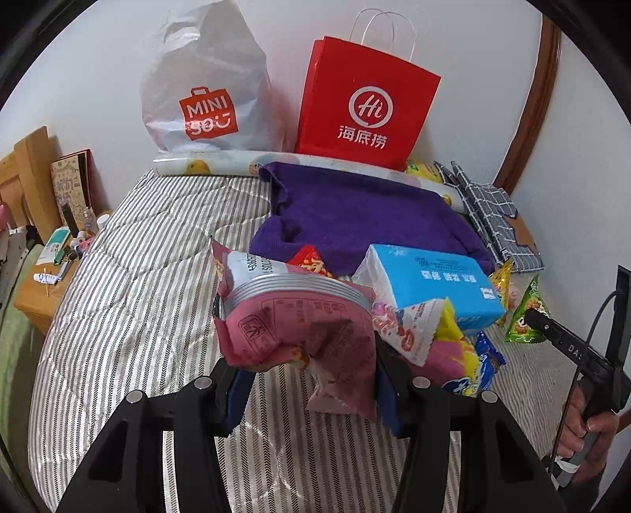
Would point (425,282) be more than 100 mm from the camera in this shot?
yep
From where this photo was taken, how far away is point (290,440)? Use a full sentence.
The distance between the lens and point (290,440) is 143 mm.
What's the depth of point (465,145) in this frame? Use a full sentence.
Measured from the camera, point (465,145) is 528 mm away.
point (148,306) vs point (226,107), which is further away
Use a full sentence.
Comparing point (226,107) and point (148,306), the more distant object is point (226,107).
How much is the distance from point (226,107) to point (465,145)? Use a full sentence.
The 3D distance between point (226,107) and point (465,145) comes to 635 mm.
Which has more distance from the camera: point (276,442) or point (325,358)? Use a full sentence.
From the camera's viewpoint, the farther of point (325,358) and point (276,442) is point (276,442).
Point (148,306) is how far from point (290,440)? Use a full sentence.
From point (290,440) to point (148,306) it is 170 mm.
